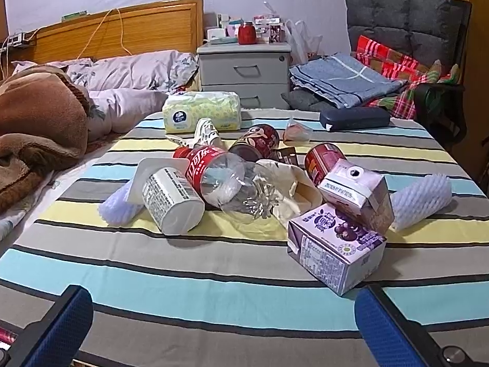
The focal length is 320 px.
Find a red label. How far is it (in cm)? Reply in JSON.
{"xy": [198, 168], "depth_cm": 33.0}
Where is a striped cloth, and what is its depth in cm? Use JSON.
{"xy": [178, 299], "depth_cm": 23.7}
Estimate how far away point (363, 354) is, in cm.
18.2
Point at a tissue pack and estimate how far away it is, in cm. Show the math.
Location: (201, 112)
Endpoints: (162, 114), (240, 109)
Size in pixels = sqrt((240 - 162)^2 + (114 - 109)^2) = 78 px
Physical size ≈ 13.5 cm
Depth = focal length * physical size / size in pixels = 320 * 13.5 / 78 = 55.4 cm
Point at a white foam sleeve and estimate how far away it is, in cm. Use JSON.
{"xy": [421, 198], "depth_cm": 29.4}
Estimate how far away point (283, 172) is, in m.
0.296
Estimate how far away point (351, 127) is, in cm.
53.4
